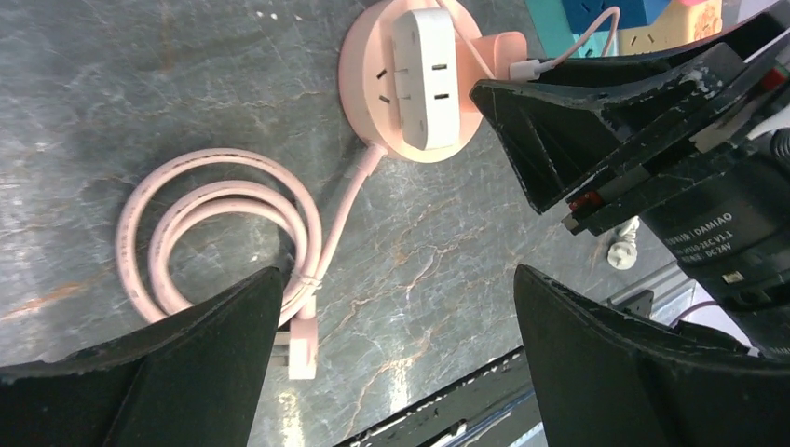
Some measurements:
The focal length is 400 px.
Which side of the yellow block at pixel x=687, y=23, right or left as the camera sees it, would you poke so that it slides closer to the adapter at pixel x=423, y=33?
[A] left
[B] right
B
Would it be false to say the adapter is to the left of the yellow block at pixel x=687, y=23 from the camera's view?
[A] yes
[B] no
B
Would an on-camera flash light the yellow block at pixel x=687, y=23 more strongly than the adapter?
[A] no
[B] yes
A
